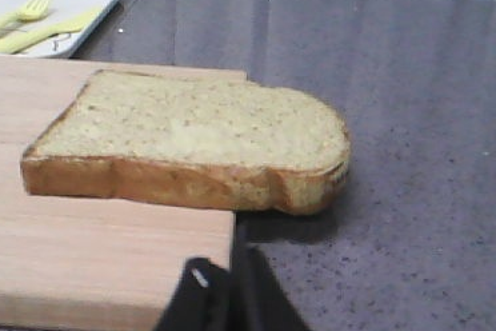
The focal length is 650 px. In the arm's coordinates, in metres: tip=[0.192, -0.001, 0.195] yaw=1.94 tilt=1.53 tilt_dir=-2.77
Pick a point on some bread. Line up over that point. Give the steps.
Bread: pixel (211, 143)
Where the gripper would land: below the image
Gap right in the image ≈ -0.006 m
Gap up in the image ≈ 0.174 m
Image right, in the arm's axes = (cos(yaw), sin(yaw)) = (cos(1.94), sin(1.94)) = (-0.361, 0.933)
Image up, in the arm's axes = (-sin(yaw), cos(yaw)) = (-0.933, -0.361)
Move = gap right × image right + gap up × image up = -0.006 × (-0.361, 0.933) + 0.174 × (-0.933, -0.361) = (-0.160, -0.068) m
New position = tip + move = (0.192, -0.001) + (-0.160, -0.068) = (0.032, -0.069) m
Distance to move = √((-0.160)² + (-0.068)²) = 0.174 m
Lined up before the move (within 0.02 m)? 0.174 ≥ 0.02, so no
